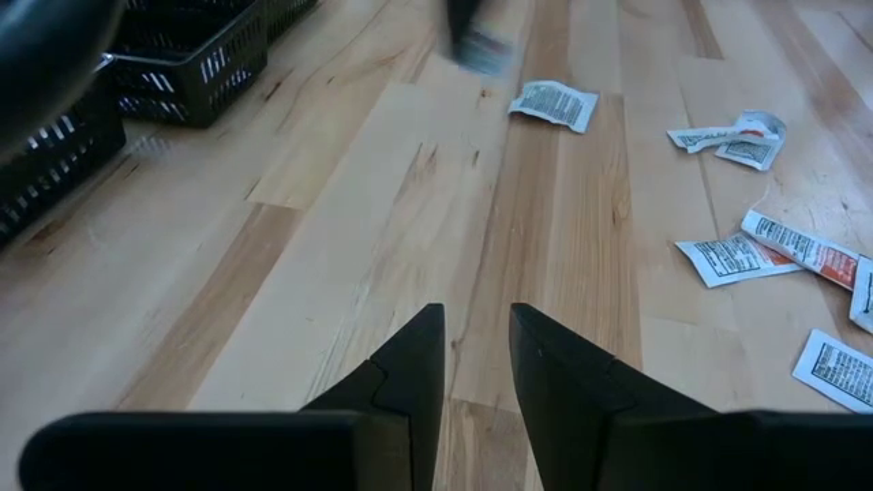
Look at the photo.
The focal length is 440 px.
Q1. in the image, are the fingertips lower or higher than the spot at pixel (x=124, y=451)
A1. higher

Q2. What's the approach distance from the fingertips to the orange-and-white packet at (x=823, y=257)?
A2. ~114 millimetres

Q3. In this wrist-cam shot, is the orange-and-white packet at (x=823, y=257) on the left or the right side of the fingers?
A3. right

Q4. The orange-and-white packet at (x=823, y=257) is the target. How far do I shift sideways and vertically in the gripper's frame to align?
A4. 187 millimetres right / 25 millimetres down

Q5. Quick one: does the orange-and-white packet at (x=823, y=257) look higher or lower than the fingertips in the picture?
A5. higher

